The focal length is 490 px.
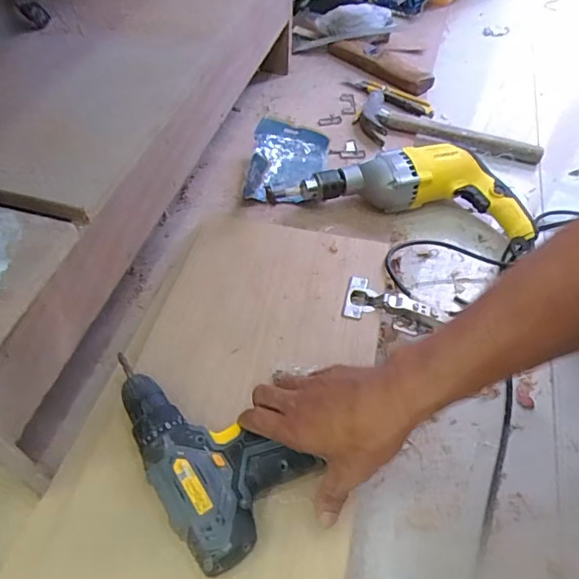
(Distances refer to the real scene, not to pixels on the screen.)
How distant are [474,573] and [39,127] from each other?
58.4 cm

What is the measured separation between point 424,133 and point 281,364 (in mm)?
524

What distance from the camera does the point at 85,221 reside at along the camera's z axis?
424 millimetres

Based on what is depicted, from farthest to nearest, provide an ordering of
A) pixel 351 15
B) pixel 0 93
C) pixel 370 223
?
pixel 351 15 > pixel 370 223 > pixel 0 93

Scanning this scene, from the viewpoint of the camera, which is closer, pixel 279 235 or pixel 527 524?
pixel 527 524

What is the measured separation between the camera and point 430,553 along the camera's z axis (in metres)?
0.450

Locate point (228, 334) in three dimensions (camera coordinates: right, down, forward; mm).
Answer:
(-67, 50, 540)

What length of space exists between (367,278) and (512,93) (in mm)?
1073

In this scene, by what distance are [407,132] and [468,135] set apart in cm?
10.2

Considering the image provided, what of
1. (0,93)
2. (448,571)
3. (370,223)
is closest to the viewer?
(448,571)

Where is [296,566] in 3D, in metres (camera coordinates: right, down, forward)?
(0.006, 0.228, 0.402)

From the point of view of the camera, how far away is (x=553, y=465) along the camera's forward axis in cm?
50.8

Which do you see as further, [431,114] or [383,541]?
[431,114]

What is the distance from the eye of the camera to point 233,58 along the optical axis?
0.648 m

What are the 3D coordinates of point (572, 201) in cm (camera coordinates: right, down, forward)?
(111.5, -34.5, 193.0)

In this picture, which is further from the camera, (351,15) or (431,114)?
(351,15)

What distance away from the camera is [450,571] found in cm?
44.3

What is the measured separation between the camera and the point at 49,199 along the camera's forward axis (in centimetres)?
42.3

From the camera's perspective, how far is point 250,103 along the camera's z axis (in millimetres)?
870

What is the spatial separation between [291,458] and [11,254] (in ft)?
0.918

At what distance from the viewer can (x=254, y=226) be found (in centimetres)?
65.4

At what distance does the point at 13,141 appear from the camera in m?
0.469

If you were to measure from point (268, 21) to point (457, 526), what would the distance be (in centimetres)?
72.4
